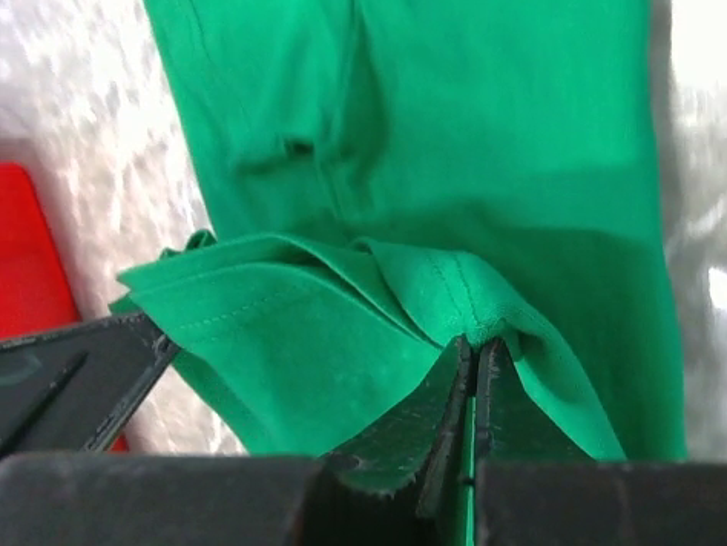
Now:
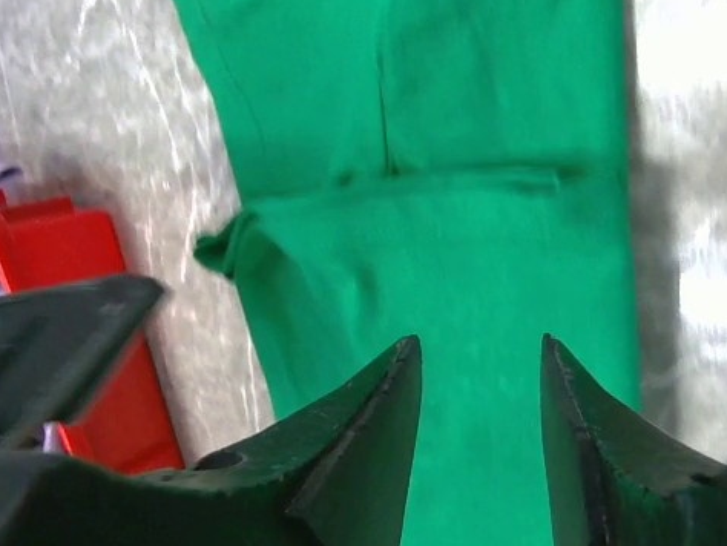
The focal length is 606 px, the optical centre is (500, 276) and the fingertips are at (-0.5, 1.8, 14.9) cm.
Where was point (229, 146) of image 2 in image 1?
[161, 45]
